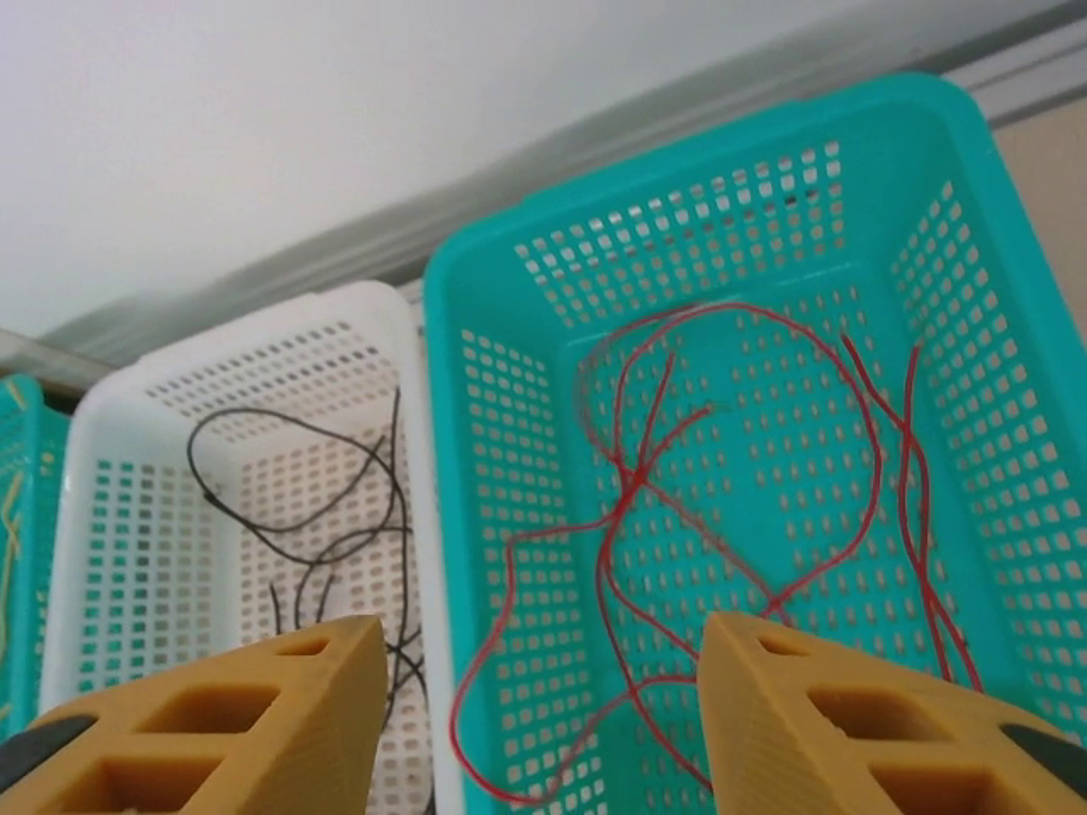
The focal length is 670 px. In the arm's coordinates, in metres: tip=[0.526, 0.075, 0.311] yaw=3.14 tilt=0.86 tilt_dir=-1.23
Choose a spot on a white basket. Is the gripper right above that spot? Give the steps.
White basket: pixel (160, 581)
Spot straight below the gripper: (751, 633)
Offset right in the picture: about -0.371 m
Offset up in the picture: about 0.031 m
Picture right, in the arm's axes = (cos(yaw), sin(yaw)) = (cos(3.14), sin(3.14)) = (-1.000, 0.002)
Picture up, in the arm's axes = (-sin(yaw), cos(yaw)) = (-0.002, -1.000)
Move = offset right * picture right + offset up * picture up = -0.371 * (-1.000, 0.002) + 0.031 * (-0.002, -1.000) = (0.371, -0.032) m
Target = tip + move = (0.526, 0.075) + (0.371, -0.032) = (0.897, 0.043) m
Distance to move = sqrt(0.371^2 + (-0.032)^2) = 0.372 m
Lined up (within 0.02 m)? 0.372 >= 0.02, so no
